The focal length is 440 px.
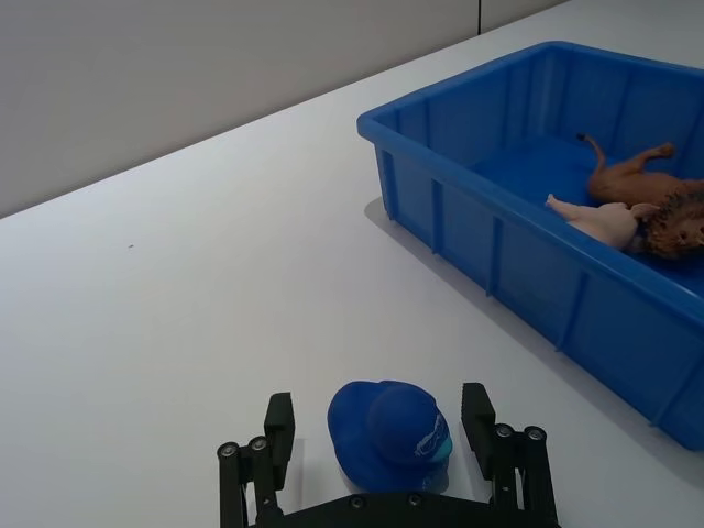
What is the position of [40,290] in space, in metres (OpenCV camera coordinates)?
(-0.224, 0.024, 0.307)

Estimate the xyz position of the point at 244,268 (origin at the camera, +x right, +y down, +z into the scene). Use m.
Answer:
(-0.073, 0.008, 0.291)

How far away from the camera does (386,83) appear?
0.504 metres

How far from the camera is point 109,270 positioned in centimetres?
31.4

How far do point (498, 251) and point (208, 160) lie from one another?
311 mm

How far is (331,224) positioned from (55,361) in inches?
7.53

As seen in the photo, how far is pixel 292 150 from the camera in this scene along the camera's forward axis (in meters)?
0.410

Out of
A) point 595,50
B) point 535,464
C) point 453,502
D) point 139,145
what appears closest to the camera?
point 453,502

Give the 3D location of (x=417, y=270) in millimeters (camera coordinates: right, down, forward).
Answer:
(39, 8, 266)

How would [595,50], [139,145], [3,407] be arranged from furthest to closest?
1. [139,145]
2. [595,50]
3. [3,407]

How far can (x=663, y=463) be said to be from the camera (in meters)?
0.166

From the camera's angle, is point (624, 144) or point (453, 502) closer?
point (453, 502)

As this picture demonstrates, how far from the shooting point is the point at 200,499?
0.600 feet

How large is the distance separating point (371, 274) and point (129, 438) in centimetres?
15.5

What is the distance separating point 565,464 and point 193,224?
11.46 inches

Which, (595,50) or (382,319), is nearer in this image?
(382,319)

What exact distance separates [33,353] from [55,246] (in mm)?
117

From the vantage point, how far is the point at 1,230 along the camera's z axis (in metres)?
0.379

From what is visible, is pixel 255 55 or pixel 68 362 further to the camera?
pixel 255 55

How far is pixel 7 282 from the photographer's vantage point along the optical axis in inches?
12.60

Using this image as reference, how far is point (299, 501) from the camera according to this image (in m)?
0.177

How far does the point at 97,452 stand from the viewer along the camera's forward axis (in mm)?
207

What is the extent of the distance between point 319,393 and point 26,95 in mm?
369
